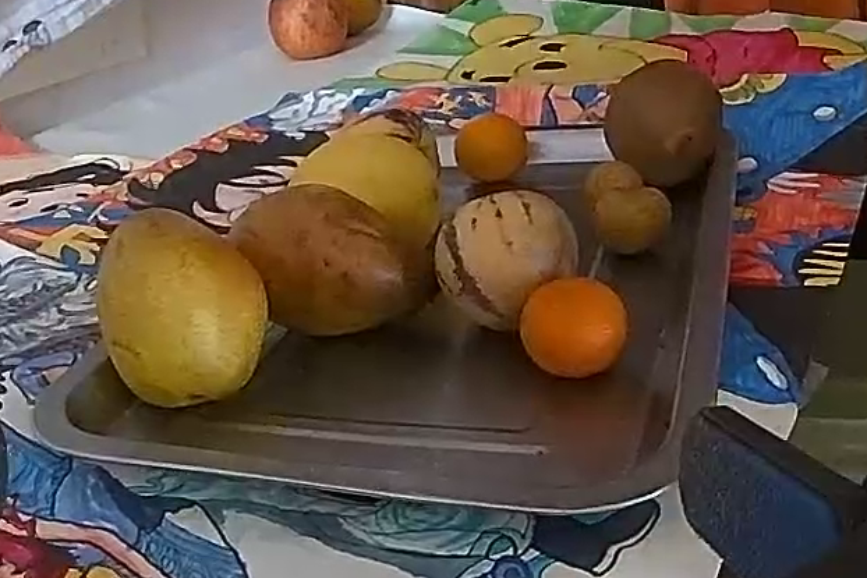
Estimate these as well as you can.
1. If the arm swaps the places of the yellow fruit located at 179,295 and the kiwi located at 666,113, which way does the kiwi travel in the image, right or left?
left
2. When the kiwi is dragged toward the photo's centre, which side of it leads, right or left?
left
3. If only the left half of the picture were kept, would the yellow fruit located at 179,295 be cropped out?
no
